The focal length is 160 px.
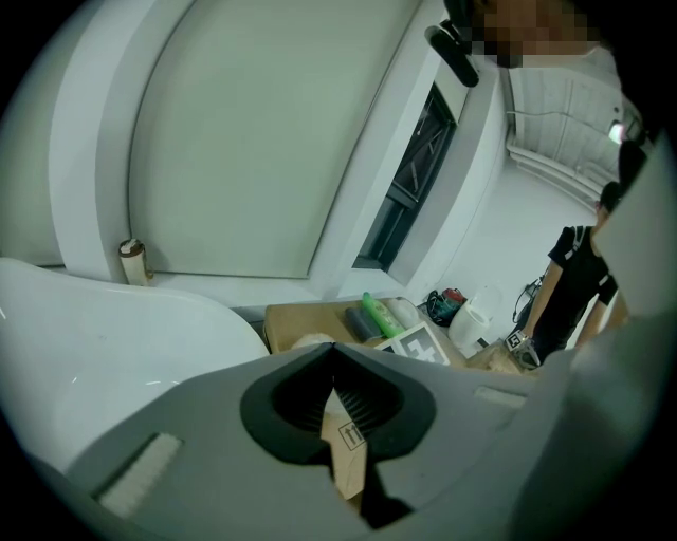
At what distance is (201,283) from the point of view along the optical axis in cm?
52.3

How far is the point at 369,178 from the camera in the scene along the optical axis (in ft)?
1.765

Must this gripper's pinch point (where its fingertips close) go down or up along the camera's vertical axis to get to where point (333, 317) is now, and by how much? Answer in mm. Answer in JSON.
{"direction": "down", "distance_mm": 111}

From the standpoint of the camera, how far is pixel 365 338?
0.454 m

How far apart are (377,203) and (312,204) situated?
27.0 cm

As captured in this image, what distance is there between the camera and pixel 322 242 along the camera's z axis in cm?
75.0

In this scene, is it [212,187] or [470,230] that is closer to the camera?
[212,187]

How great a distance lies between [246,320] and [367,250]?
1230 millimetres

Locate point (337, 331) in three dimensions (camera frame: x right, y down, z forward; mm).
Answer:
(4, 196, 471)

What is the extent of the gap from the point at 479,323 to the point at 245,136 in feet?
7.936

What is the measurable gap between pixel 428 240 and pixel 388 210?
45.6 cm

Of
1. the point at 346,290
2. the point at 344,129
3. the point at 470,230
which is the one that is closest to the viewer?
the point at 344,129

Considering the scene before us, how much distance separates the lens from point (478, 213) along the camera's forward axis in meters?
1.466

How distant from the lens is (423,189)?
3.707 feet

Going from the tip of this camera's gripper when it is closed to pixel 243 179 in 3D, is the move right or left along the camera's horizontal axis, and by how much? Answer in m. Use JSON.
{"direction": "left", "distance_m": 0.326}

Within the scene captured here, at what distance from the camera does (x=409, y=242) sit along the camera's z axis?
50.33 inches

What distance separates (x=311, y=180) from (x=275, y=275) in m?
0.470

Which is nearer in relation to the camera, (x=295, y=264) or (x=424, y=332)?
(x=424, y=332)

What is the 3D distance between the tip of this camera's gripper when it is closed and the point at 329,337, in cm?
28.2

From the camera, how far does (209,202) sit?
0.437 meters

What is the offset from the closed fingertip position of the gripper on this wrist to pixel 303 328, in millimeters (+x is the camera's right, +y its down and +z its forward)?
(-102, 115, 314)

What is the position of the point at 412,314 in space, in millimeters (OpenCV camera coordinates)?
(292, 181, 571)

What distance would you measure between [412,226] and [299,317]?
1205mm

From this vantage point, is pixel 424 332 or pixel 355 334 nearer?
pixel 424 332

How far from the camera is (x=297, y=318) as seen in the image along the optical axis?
444 mm

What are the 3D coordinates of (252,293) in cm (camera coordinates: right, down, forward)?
(-35.2, 10.6, 61.6)

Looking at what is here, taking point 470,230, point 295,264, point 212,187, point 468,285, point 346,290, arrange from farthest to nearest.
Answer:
point 468,285
point 470,230
point 346,290
point 295,264
point 212,187
